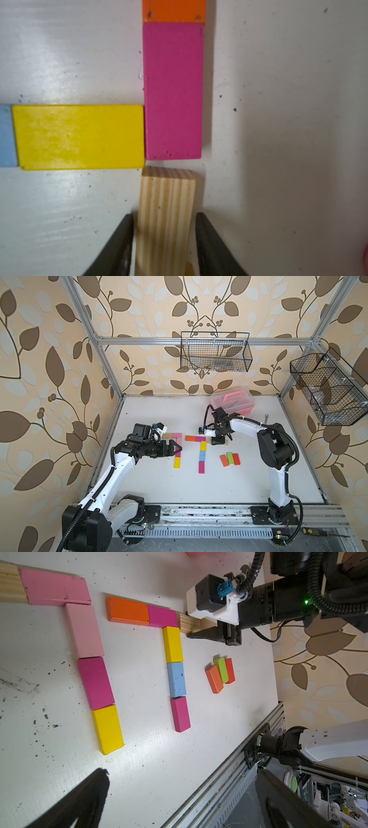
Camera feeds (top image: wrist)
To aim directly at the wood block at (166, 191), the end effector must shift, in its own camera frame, up.
